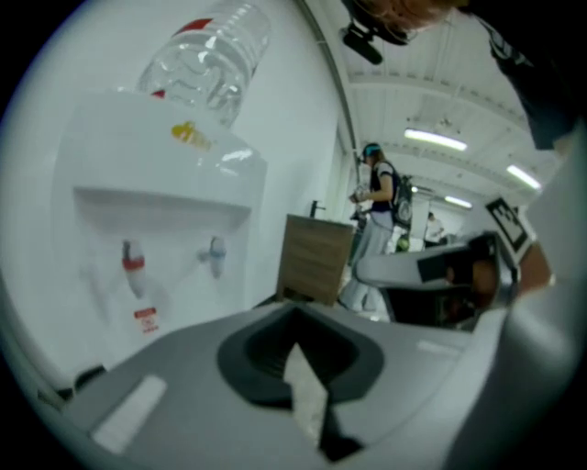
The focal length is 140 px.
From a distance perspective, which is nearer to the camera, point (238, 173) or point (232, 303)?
point (238, 173)

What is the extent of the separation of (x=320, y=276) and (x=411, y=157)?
334.8 cm

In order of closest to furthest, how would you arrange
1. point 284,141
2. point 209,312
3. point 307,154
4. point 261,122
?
point 209,312
point 261,122
point 284,141
point 307,154

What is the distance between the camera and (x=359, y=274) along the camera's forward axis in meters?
0.114

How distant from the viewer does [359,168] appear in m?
3.393

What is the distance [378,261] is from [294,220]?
0.842 m

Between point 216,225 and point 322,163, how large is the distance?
4.630ft

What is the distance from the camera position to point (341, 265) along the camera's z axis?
2.675 feet

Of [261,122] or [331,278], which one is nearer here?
[261,122]

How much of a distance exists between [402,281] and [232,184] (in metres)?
0.233

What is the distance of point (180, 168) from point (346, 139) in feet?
9.959

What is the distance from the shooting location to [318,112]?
1.038 meters

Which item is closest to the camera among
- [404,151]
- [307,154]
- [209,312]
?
[209,312]

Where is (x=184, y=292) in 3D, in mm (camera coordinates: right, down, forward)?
(-176, 93, 180)

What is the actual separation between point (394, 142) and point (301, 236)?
3.095 metres

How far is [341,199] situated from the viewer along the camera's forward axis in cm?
293.3

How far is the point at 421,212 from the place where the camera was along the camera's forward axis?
2.415 m

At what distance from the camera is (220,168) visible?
168 millimetres

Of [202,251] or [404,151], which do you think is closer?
[202,251]

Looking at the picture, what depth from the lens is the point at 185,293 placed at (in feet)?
0.596

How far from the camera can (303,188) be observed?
3.563 ft

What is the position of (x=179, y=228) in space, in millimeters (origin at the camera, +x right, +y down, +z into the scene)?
(-162, -10, 163)

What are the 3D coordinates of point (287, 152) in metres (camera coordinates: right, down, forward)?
(-0.039, -0.522, 0.803)
